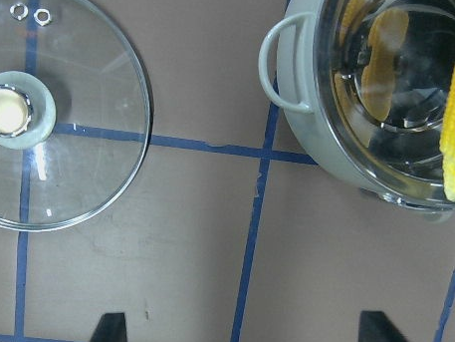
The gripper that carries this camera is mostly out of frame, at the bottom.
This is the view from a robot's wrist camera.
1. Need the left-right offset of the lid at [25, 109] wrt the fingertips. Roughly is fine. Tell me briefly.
For the lid at [25, 109]: 17 cm left.
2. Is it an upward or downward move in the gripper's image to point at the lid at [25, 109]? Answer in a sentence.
Go up to aim at the lid at [25, 109].
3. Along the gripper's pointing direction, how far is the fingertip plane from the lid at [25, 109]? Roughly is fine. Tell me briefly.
Around 25 cm to go.
